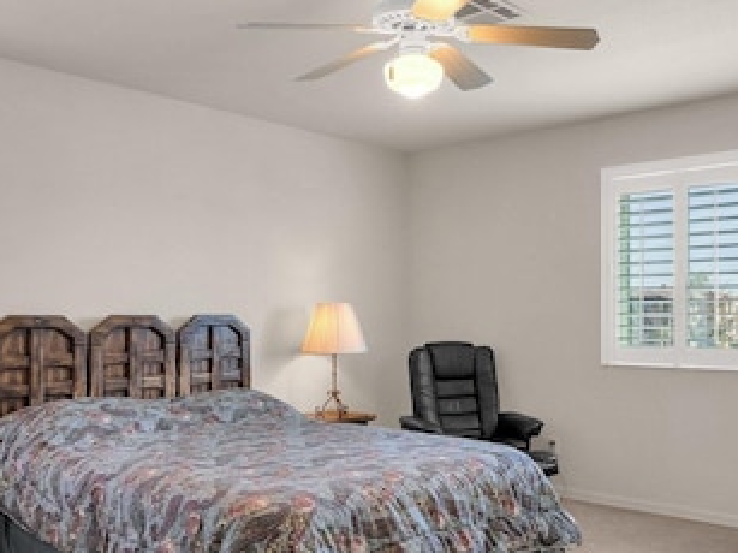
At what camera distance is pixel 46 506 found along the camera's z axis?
11.8 feet

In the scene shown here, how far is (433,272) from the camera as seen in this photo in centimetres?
669

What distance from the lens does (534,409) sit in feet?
19.6

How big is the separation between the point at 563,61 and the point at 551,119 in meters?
1.27

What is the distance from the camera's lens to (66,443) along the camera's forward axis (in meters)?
3.89

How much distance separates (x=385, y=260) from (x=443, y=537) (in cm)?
361

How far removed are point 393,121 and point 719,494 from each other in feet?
10.6

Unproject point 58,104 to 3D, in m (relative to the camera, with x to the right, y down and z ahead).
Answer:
(-1.73, -0.95, 4.76)

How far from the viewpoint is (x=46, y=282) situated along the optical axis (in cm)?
464

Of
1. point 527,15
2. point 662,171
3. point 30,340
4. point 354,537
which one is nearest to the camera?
point 354,537

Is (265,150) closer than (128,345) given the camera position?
No

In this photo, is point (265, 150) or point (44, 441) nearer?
point (44, 441)

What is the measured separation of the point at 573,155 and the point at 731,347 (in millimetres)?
1701

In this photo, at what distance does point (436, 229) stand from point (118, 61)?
2944 mm

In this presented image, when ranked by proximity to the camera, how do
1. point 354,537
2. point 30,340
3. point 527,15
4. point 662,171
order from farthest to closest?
point 662,171 → point 30,340 → point 527,15 → point 354,537

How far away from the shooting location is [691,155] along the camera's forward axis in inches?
207

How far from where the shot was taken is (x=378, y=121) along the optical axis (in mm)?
5834

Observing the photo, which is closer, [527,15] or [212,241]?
[527,15]

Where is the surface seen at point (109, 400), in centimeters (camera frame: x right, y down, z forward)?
(-137, 66, 438)

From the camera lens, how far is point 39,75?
4692 millimetres

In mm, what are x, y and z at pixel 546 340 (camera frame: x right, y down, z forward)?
(1281, 465, 5935)

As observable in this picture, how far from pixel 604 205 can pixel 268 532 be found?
12.3 feet

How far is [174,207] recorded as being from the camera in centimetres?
526
